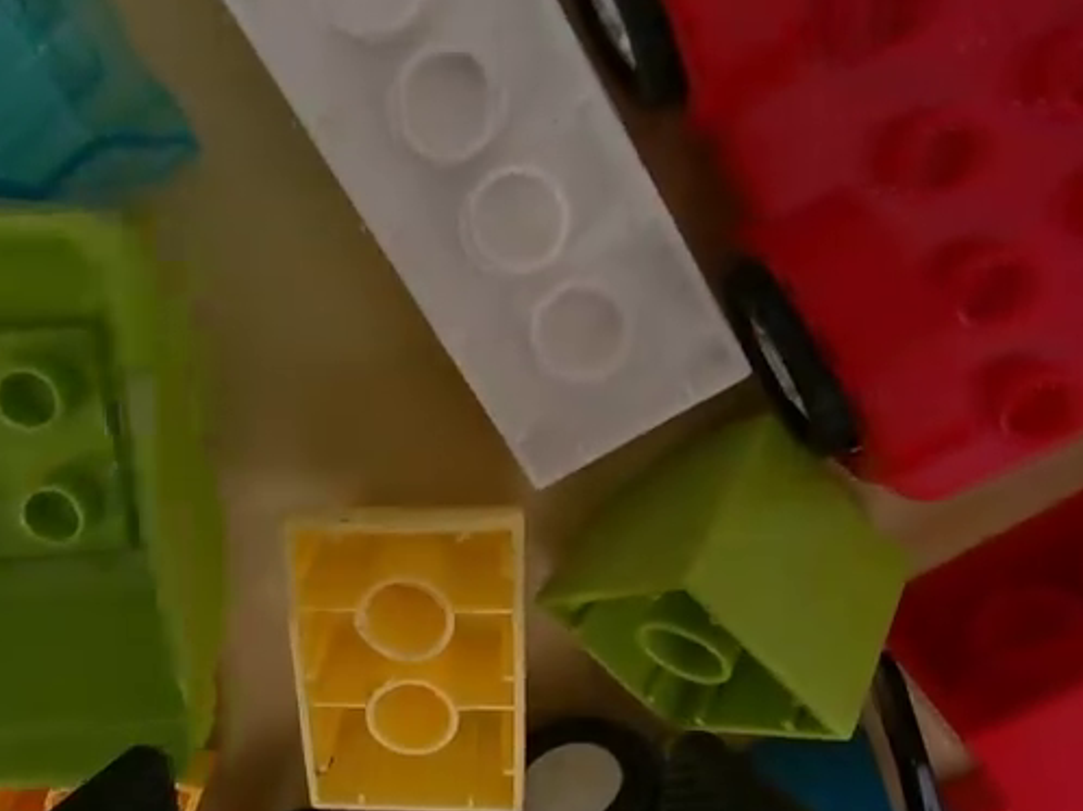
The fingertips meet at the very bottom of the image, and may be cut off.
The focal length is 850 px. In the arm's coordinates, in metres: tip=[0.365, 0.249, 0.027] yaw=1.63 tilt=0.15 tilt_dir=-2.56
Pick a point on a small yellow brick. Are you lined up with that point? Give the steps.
Small yellow brick: pixel (409, 668)
Where the gripper would land: (436, 662)
Gap right in the picture ≈ -0.004 m
Gap up in the picture ≈ -0.003 m
Picture right, in the arm's axes = (cos(yaw), sin(yaw)) = (cos(1.63), sin(1.63)) = (-0.059, 0.998)
Picture up, in the arm's axes = (-sin(yaw), cos(yaw)) = (-0.998, -0.059)
Move = gap right × picture right + gap up × picture up = -0.004 × (-0.059, 0.998) + (-0.003) × (-0.998, -0.059) = (0.003, -0.004) m
Goal = tip + move = (0.365, 0.249) + (0.003, -0.004) = (0.368, 0.245) m
Length of the move = √(0.003² + (-0.004)²) = 0.005 m
Lined up (within 0.02 m)? 0.005 < 0.02, so yes
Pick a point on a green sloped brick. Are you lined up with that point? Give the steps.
Green sloped brick: pixel (727, 577)
Where the gripper would land: (436, 662)
Gap right in the picture ≈ 0.036 m
Gap up in the picture ≈ 0.017 m
Picture right, in the arm's axes = (cos(yaw), sin(yaw)) = (cos(1.63), sin(1.63)) = (-0.059, 0.998)
Picture up, in the arm's axes = (-sin(yaw), cos(yaw)) = (-0.998, -0.059)
Move = gap right × picture right + gap up × picture up = 0.036 × (-0.059, 0.998) + 0.017 × (-0.998, -0.059) = (-0.019, 0.035) m
Goal = tip + move = (0.365, 0.249) + (-0.019, 0.035) = (0.346, 0.284) m
Length of the move = √((-0.019)² + 0.035²) = 0.040 m
Lined up (within 0.02 m)? 0.040 ≥ 0.02, so no
